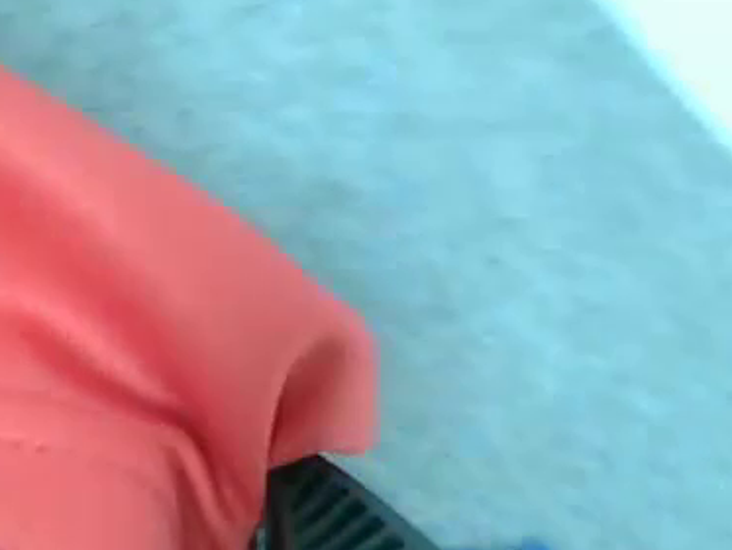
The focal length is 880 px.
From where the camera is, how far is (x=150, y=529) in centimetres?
10.6

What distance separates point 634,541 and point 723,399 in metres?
0.104

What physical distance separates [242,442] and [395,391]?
0.284 meters

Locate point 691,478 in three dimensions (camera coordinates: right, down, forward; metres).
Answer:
(0.179, 0.112, 0.505)

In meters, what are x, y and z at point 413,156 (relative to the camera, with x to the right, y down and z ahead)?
(0.022, -0.056, 0.423)

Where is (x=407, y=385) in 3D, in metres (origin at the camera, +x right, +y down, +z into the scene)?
(0.019, 0.051, 0.409)

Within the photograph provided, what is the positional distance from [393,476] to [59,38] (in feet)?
0.762

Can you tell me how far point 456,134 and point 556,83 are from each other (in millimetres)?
74

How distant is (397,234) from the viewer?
41.4 centimetres

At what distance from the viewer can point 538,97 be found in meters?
0.470

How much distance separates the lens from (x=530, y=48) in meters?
0.469

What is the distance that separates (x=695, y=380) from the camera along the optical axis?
51.5cm

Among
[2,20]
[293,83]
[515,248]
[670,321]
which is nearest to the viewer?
[2,20]

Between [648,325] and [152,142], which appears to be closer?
[152,142]

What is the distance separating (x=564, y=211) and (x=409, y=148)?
101mm

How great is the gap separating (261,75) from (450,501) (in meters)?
0.212

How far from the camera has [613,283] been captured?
0.488 m

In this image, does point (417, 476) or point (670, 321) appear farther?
point (670, 321)

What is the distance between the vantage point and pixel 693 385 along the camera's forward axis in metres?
0.513

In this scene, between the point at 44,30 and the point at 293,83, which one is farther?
the point at 293,83

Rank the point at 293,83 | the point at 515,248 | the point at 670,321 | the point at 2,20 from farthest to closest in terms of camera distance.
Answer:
the point at 670,321
the point at 515,248
the point at 293,83
the point at 2,20

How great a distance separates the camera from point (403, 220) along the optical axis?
0.417 meters

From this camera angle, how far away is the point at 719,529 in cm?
51.2
